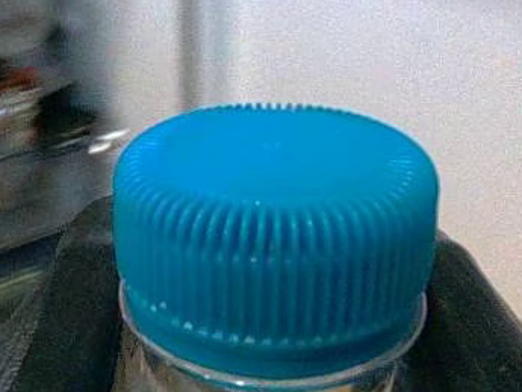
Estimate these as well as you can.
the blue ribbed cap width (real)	1.3 inches
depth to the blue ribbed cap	2.3 inches
